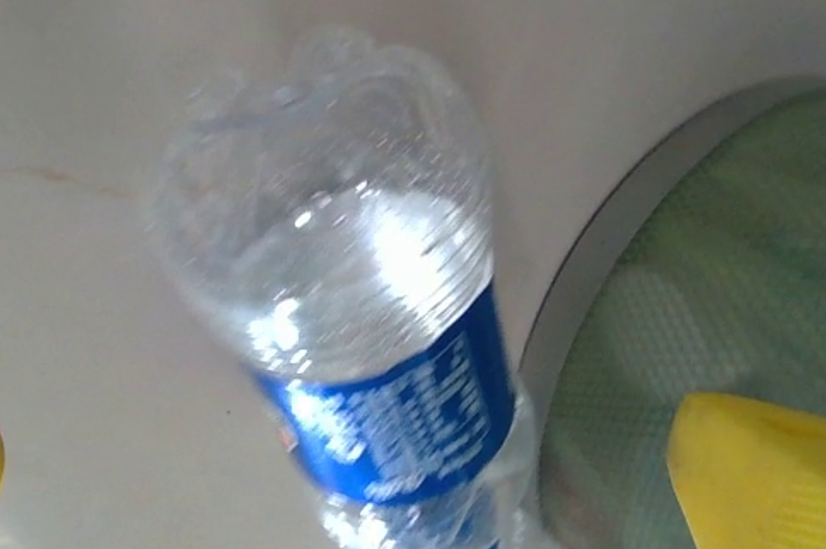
**Check the distance from my fingertips to the bottle. [centimeters]**
approx. 3.5 centimeters

**what sideways move puts the gripper in line with the blue label in centimeters?**
right 1.3 centimeters

**Point the gripper at the blue label: going by the camera picture, up or down?**
down

**What's the approach-axis offset to the blue label from the fingertips in centimeters?**
approx. 2.3 centimeters

